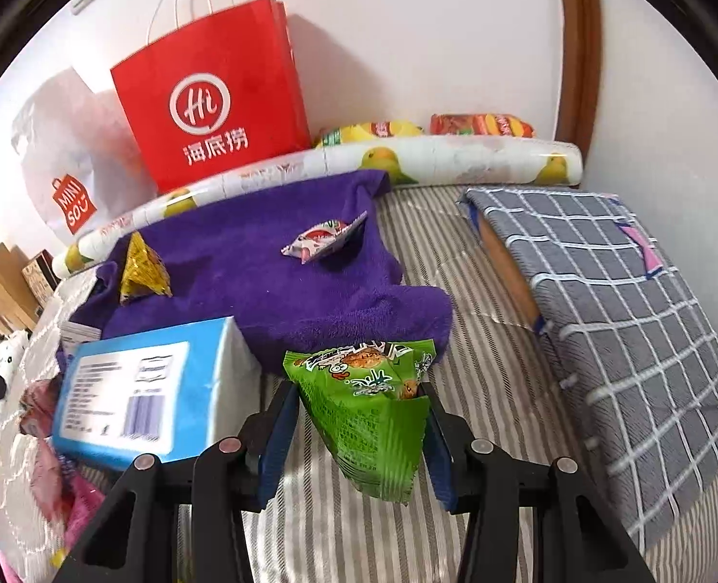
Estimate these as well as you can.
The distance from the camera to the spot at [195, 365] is 13 cm.
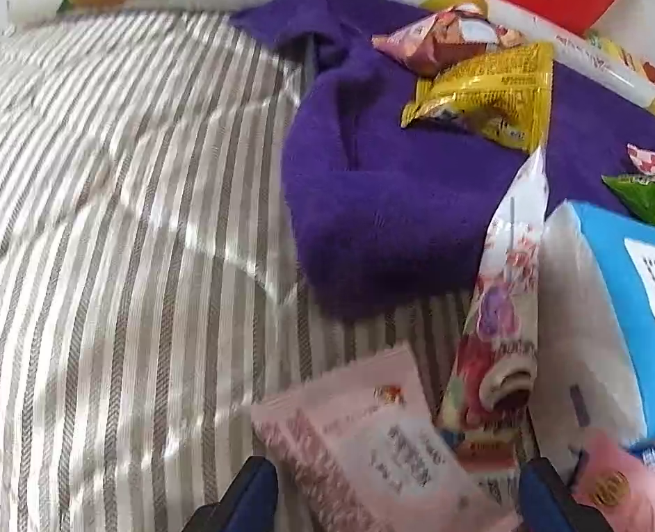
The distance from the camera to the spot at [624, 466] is 8 cm.
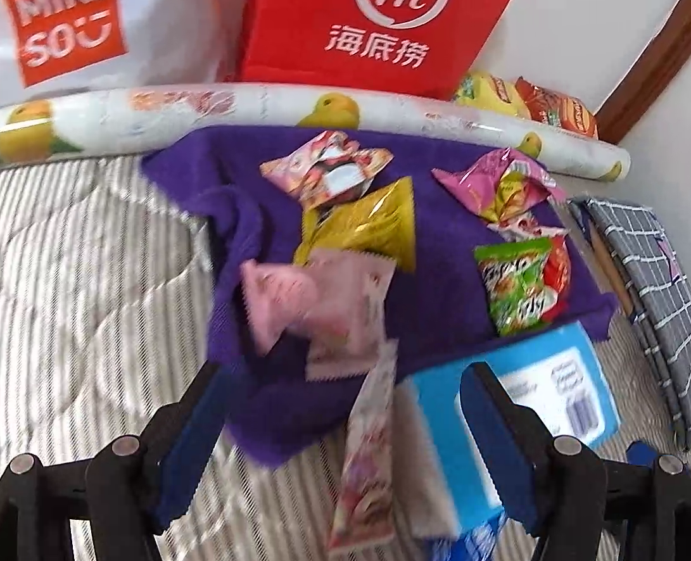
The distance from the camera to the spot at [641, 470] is 6 cm.
